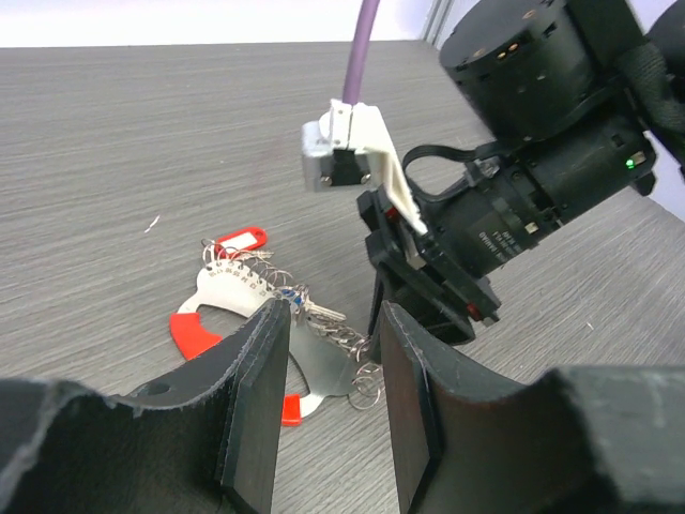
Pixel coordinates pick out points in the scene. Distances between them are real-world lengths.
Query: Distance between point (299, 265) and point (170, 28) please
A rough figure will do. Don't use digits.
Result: Forty-five centimetres.
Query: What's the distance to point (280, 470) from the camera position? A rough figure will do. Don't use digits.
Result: Twenty-five centimetres.
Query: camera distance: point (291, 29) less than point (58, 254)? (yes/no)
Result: No.
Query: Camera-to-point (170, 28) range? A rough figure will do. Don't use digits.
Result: Fifty-nine centimetres.
